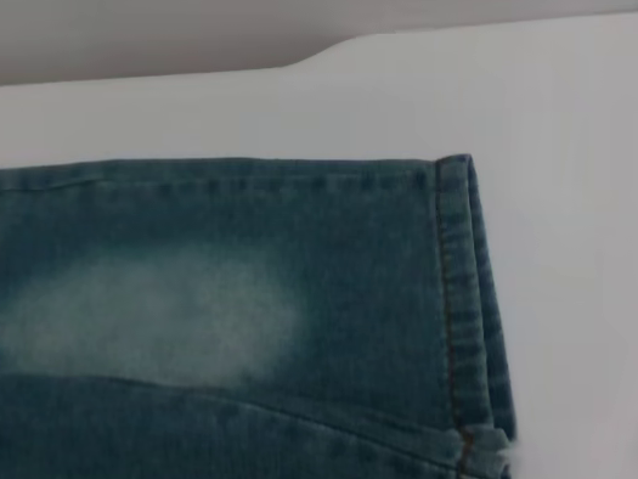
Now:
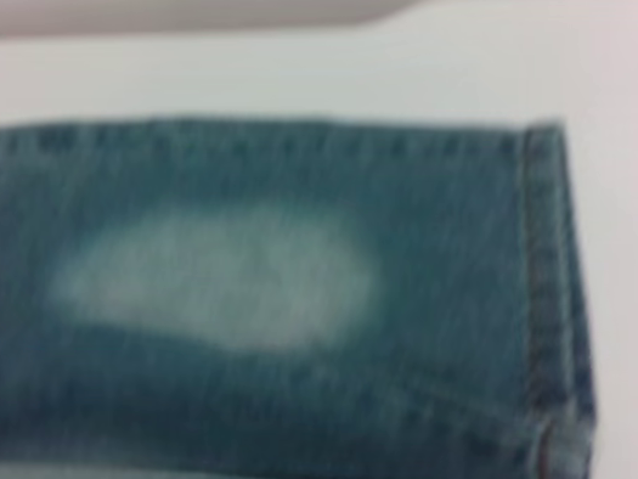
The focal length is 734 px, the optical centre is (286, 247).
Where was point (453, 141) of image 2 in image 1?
[370, 176]
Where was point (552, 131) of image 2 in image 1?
[461, 161]
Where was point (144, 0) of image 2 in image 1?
[65, 47]
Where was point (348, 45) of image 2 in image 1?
[267, 85]
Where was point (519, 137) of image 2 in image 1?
[431, 169]
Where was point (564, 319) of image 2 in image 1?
[478, 342]
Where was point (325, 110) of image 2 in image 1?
[247, 149]
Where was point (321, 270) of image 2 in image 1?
[248, 307]
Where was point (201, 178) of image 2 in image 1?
[127, 221]
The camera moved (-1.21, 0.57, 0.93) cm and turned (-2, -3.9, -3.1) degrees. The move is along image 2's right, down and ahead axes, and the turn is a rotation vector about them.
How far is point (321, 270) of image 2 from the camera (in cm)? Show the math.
Same point in image 1: (248, 307)
Lens distortion: small
With the camera's turn undone = (248, 307) rotated by (2, 3.9, 3.1) degrees = (296, 280)
Parallax in x = 296 - 321 = -25 px
Pixels from centre = 296 - 286 = 10 px
Depth = (focal length * move right - pixels from centre * move ahead) / parallax = (734 * (-1.21) - 10 * 0.93) / (-25) = (-888.14 - 9.3) / (-25) = -897.44 / (-25) = 35.9 cm
